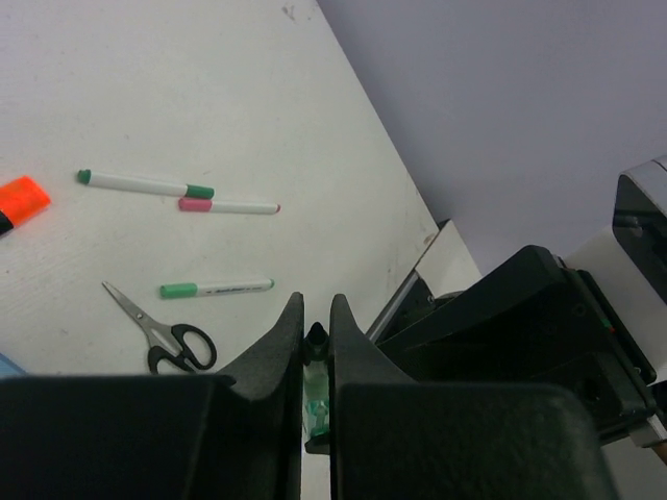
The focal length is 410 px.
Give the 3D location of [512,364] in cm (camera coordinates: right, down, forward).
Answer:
(7.5, 4.8, 17.6)

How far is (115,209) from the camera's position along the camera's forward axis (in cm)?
35.0

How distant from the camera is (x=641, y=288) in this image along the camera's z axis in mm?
147

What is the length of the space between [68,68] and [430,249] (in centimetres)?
56.2

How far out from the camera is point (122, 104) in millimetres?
382

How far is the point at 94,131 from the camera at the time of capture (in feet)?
1.17

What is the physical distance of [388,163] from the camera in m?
0.71

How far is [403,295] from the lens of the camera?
619 millimetres

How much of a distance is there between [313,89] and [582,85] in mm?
398

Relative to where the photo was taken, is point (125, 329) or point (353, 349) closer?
point (353, 349)

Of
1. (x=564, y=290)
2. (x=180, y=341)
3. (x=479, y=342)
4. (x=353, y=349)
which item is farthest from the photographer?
(x=180, y=341)

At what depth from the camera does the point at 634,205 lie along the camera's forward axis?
13.5cm

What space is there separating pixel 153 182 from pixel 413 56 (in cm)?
51.0

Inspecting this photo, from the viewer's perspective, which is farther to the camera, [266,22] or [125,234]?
[266,22]

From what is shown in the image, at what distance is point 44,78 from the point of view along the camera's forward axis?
337mm

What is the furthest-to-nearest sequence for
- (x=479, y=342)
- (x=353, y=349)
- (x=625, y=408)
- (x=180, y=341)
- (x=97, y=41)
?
(x=97, y=41), (x=180, y=341), (x=479, y=342), (x=625, y=408), (x=353, y=349)

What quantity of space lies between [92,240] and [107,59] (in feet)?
0.60

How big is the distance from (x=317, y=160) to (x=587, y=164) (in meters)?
0.43

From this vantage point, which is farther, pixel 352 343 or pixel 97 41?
pixel 97 41

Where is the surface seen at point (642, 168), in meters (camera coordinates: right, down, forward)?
(0.097, -0.027, 0.129)

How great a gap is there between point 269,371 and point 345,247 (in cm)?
48.2

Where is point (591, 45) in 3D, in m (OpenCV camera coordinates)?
(0.354, -0.293, 0.566)

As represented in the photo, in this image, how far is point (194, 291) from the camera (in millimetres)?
377
